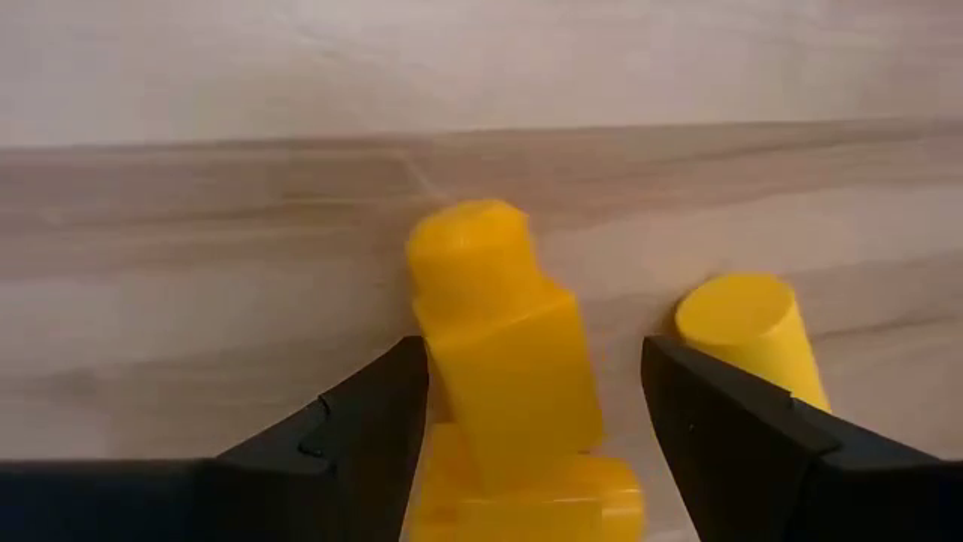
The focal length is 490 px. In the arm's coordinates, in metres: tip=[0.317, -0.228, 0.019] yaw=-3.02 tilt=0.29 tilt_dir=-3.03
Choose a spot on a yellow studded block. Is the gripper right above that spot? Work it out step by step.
Yellow studded block: pixel (500, 321)
Going straight down, the gripper lands at: (530, 361)
Offset right in the picture ≈ -0.009 m
Offset up in the picture ≈ 0.014 m
Picture right, in the arm's axes = (cos(yaw), sin(yaw)) = (cos(-3.02), sin(-3.02)) = (-0.993, -0.121)
Picture up, in the arm's axes = (-sin(yaw), cos(yaw)) = (0.121, -0.993)
Move = offset right * picture right + offset up * picture up = -0.009 * (-0.993, -0.121) + 0.014 * (0.121, -0.993) = (0.011, -0.013) m
Target = tip + move = (0.317, -0.228) + (0.011, -0.013) = (0.328, -0.241) m
Length of the move = sqrt(0.011^2 + (-0.013)^2) = 0.017 m
Lined up (within 0.02 m)? 0.017 < 0.02, so yes
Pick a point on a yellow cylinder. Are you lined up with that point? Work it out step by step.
Yellow cylinder: pixel (738, 315)
Going straight down, the gripper lands at: (530, 361)
Offset right in the picture ≈ 0.062 m
Offset up in the picture ≈ 0.001 m
Picture right, in the arm's axes = (cos(yaw), sin(yaw)) = (cos(-3.02), sin(-3.02)) = (-0.993, -0.121)
Picture up, in the arm's axes = (-sin(yaw), cos(yaw)) = (0.121, -0.993)
Move = offset right * picture right + offset up * picture up = 0.062 * (-0.993, -0.121) + 0.001 * (0.121, -0.993) = (-0.061, -0.008) m
Target = tip + move = (0.317, -0.228) + (-0.061, -0.008) = (0.256, -0.236) m
Length of the move = sqrt((-0.061)^2 + (-0.008)^2) = 0.062 m
Lined up (within 0.02 m)? 0.062 >= 0.02, so no
